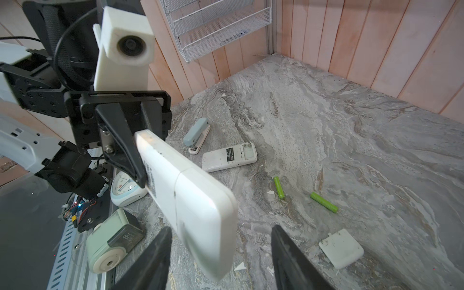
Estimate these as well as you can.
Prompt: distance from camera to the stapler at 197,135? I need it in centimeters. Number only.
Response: 43.7

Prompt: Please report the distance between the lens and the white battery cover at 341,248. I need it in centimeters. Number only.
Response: 23.6

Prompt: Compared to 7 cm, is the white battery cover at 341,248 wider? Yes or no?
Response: No.

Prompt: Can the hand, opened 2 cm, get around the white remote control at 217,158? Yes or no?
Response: No.

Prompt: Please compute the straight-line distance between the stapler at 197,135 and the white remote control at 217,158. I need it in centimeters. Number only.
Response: 9.0

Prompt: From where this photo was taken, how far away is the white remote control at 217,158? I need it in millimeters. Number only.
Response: 392

